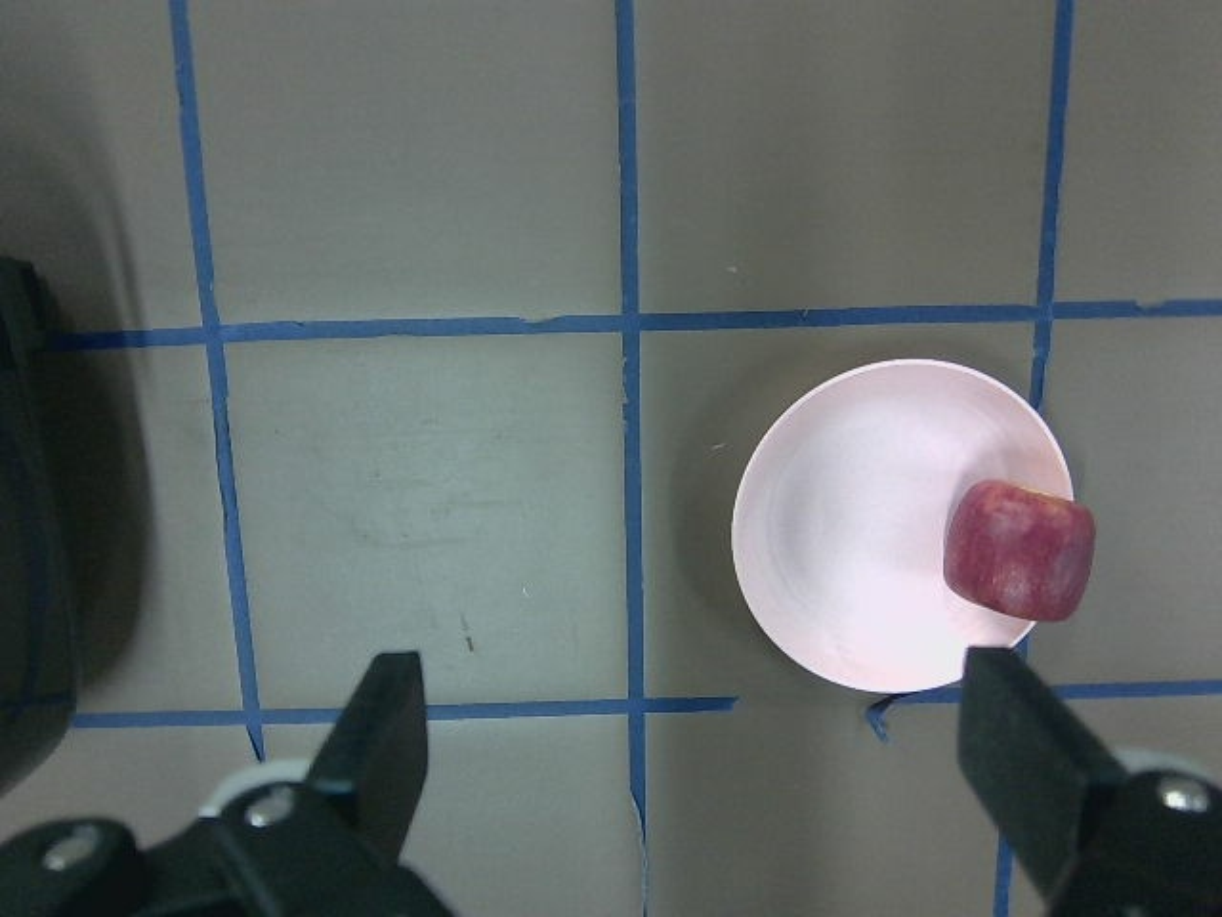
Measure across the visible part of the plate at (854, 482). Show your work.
Actual size ≈ 19.7 cm
Edges: (845, 685), (945, 364)
Size in pixels = √((945 - 845)² + (685 - 364)²) = 336 px
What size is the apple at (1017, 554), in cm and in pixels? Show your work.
Actual size ≈ 6.7 cm
Edges: (1001, 612), (1036, 491)
Size in pixels = √((1036 - 1001)² + (612 - 491)²) = 126 px
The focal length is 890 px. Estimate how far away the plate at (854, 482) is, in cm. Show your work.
Depth = focal length × actual size / size in pixels = 890 × 19.7 / 336 = 52.2 cm
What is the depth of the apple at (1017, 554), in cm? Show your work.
Depth = focal length × actual size / size in pixels = 890 × 6.7 / 126 = 47.3 cm
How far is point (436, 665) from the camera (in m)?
0.553
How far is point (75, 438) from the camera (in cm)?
52.1
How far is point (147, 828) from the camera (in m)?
0.569
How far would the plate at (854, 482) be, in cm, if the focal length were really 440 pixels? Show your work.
Depth = focal length × actual size / size in pixels = 440 × 19.7 / 336 = 25.8 cm
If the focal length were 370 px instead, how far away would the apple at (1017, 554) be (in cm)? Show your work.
Depth = focal length × actual size / size in pixels = 370 × 6.7 / 126 = 19.7 cm
